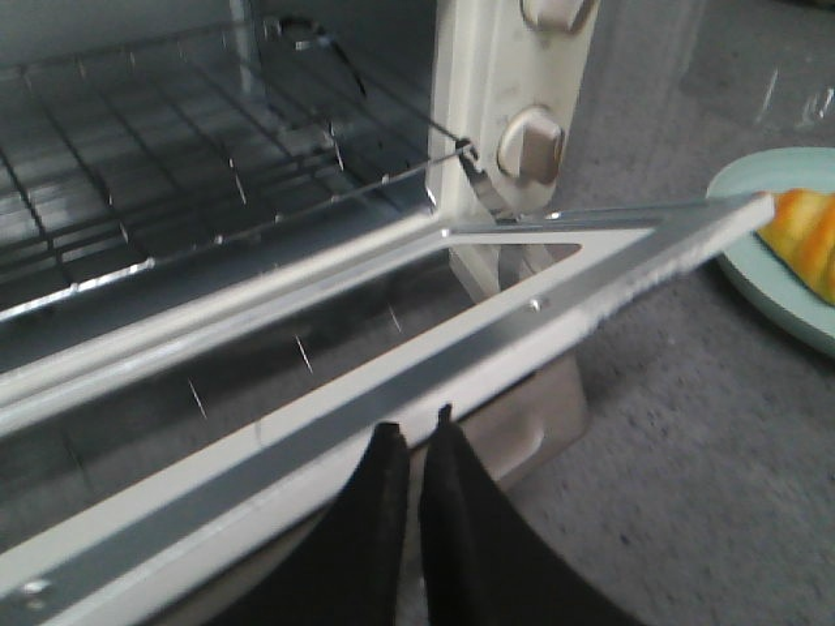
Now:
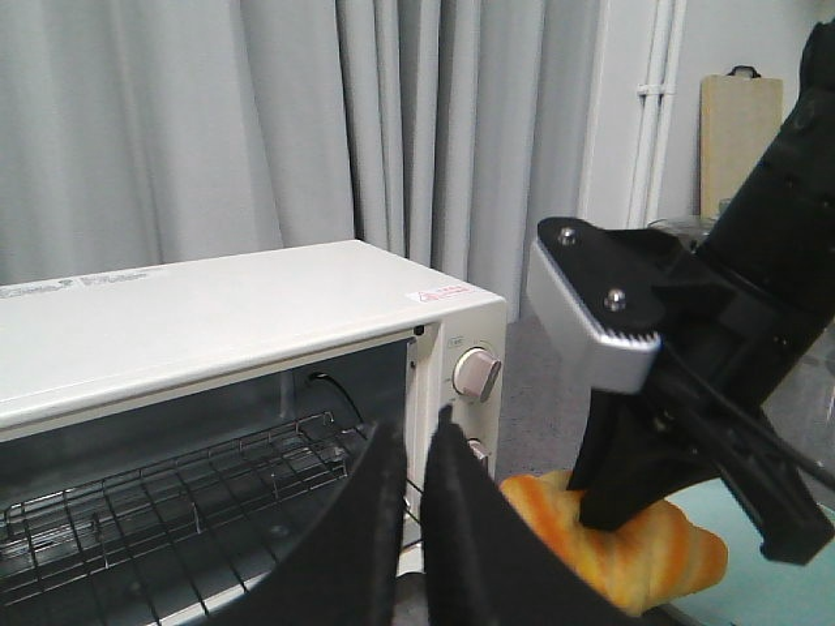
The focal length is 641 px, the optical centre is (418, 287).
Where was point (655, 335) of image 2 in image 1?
moved
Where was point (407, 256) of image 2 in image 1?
out of view
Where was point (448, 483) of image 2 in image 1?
on the gripper
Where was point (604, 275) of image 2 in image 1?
moved
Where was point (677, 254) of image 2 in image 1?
moved
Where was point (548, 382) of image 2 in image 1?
[610, 59]
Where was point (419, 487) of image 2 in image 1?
moved
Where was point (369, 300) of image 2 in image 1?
out of view
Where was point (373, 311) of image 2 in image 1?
out of view
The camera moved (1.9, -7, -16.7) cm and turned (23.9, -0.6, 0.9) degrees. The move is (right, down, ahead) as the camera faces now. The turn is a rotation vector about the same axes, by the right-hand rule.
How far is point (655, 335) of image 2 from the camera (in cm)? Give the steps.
Match in image 1: it moved, so can't triangulate
Depth ≈ 22.0 cm
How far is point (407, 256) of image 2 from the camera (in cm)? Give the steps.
Match in image 1: out of view, so can't triangulate
Depth ≈ 88.3 cm
